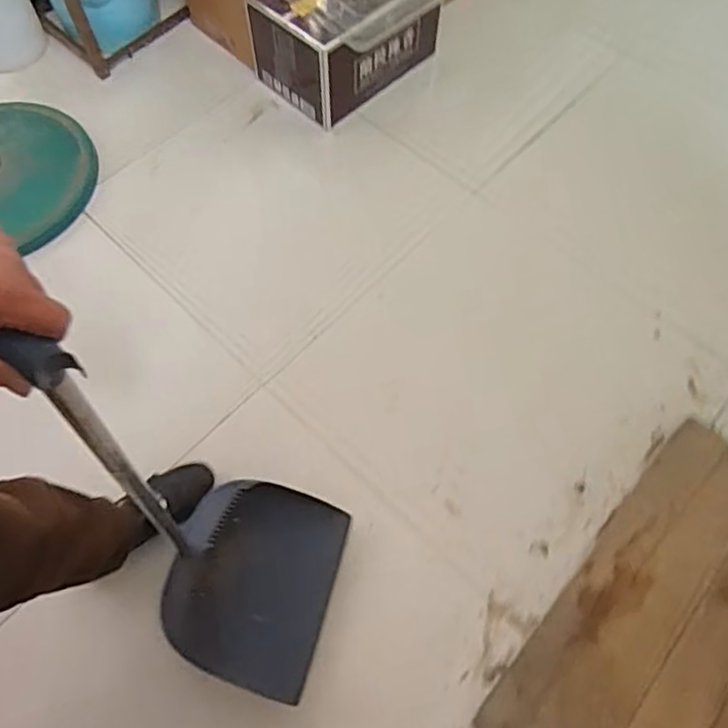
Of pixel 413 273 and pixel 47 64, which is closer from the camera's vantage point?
pixel 413 273

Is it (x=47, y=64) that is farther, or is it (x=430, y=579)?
(x=47, y=64)

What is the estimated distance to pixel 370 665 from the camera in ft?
3.376

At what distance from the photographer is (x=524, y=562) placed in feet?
3.535

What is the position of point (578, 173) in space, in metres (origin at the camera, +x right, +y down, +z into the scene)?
(0.473, -0.426, 1.415)

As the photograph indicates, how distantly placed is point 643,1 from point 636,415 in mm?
1140

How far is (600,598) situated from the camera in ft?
3.414

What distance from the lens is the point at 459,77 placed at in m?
1.537

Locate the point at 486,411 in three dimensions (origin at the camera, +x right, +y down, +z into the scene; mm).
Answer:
(209, 72, 1164)

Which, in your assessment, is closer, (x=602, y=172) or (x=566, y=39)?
(x=602, y=172)

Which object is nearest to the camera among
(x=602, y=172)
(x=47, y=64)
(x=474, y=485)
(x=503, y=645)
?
(x=503, y=645)

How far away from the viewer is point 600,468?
1.142m

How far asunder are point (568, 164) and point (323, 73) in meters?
0.583

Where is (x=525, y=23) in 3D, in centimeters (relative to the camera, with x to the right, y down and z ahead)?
(42.4, -89.5, 161.3)

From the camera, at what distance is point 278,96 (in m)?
1.481

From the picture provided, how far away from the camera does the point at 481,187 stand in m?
1.390

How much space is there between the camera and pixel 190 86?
1.509 meters

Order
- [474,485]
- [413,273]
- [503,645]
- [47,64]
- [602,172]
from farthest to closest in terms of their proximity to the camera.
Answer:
[47,64] > [602,172] > [413,273] > [474,485] > [503,645]

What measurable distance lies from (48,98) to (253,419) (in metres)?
1.046

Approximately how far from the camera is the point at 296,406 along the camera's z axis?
1177mm

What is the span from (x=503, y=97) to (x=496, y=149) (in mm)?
180

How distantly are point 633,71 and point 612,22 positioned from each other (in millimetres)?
169

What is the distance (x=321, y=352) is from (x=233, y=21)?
3.082ft
